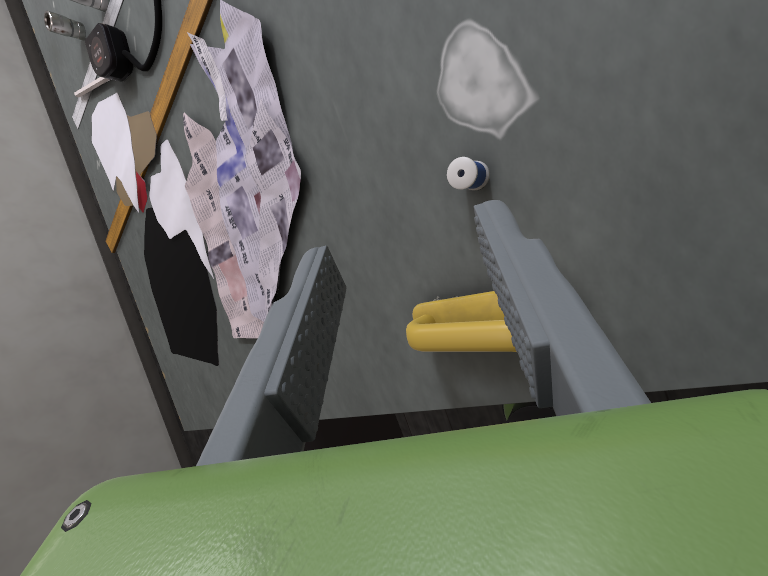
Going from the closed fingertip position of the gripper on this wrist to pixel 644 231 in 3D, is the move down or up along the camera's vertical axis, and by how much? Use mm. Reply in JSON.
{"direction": "up", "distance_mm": 27}

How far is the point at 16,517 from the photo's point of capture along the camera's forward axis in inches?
76.32

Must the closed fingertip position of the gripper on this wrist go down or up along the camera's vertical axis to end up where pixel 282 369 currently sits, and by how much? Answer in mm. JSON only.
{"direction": "down", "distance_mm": 40}

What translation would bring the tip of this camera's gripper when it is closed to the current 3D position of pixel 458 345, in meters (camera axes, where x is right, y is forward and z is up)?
(0.057, 0.164, -0.071)

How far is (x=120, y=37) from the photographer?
0.60m

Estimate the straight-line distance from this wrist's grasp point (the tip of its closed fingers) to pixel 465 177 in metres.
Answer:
0.20

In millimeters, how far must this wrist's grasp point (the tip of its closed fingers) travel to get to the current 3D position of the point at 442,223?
247

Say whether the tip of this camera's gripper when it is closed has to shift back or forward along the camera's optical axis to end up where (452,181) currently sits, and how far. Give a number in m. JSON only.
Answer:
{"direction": "forward", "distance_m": 0.177}

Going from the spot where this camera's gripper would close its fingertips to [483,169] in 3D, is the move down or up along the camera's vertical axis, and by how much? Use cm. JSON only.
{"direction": "up", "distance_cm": 9.2}

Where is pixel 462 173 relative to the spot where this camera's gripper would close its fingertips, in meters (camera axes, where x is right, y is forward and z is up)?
(0.063, 0.176, 0.085)

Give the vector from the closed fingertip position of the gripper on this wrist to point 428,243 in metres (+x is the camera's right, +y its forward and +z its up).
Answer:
(0.042, 0.249, 0.030)

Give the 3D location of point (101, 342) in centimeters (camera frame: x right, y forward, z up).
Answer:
(-196.9, 244.6, -38.0)

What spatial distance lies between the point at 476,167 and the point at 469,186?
0.02 meters

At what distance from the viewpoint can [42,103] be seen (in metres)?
2.55

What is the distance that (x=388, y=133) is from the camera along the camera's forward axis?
39.2 centimetres

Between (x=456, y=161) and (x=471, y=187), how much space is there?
1.20 inches

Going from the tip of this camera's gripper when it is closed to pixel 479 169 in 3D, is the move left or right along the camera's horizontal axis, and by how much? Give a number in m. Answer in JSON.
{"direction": "right", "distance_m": 0.079}

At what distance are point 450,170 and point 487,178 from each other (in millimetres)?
46

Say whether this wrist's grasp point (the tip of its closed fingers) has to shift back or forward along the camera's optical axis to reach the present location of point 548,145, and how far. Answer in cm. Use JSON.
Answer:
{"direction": "forward", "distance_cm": 16.8}

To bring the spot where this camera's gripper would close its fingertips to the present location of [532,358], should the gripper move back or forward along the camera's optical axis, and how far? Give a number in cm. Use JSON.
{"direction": "back", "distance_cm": 7.2}
